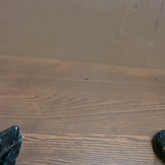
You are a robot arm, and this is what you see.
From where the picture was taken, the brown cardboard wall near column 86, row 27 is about 0.556 meters away.
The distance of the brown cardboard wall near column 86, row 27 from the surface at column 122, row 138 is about 0.415 meters.
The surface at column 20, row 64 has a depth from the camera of 0.545 meters.
